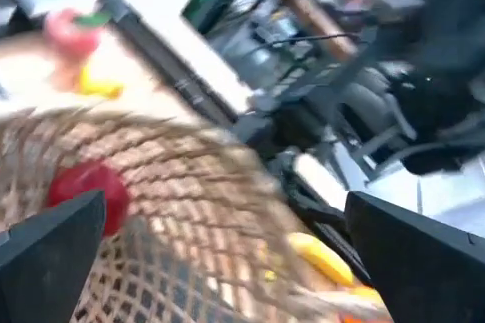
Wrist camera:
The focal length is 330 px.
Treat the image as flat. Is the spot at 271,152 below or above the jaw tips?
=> above
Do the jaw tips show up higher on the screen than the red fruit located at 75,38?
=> no
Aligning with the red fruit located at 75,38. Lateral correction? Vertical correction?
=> left by 0.189m; up by 0.048m
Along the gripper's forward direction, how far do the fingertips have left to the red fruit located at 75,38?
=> ~0.375m
